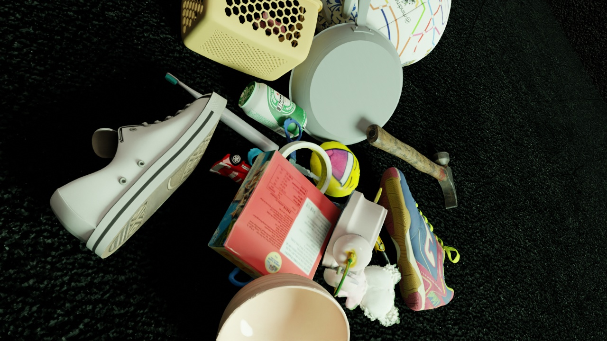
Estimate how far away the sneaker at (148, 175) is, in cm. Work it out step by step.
Edges: (216, 93), (78, 238)
Actual span parallel to the image plane ≈ 22.7 cm
Span in pixels = √((216 − 78)² + (238 − 93)²) = 200 px
Focal length ≈ 440 px
Distance = focal length × actual span ÷ span in pixels = 440 × 22.7 ÷ 200 = 49.9 cm
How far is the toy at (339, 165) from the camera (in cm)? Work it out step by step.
Edges: (335, 141), (335, 197)
Actual span parallel to the image plane ≈ 9.1 cm
Span in pixels = 197 − 141 = 56 px
Distance = focal length × actual span ÷ span in pixels = 440 × 9.1 ÷ 56 = 71.5 cm
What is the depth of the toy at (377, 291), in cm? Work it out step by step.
Edges: (388, 263), (386, 326)
Actual span parallel to the image plane ≈ 9.6 cm
Span in pixels = √((388 − 386)² + (326 − 263)²) = 63 px
Distance = focal length × actual span ÷ span in pixels = 440 × 9.6 ÷ 63 = 67.0 cm
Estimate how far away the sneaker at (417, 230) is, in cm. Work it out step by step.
Edges: (393, 166), (428, 310)
Actual span parallel to the image plane ≈ 25.2 cm
Span in pixels = √((428 − 393)² + (310 − 166)²) = 148 px
Distance = focal length × actual span ÷ span in pixels = 440 × 25.2 ÷ 148 = 74.9 cm
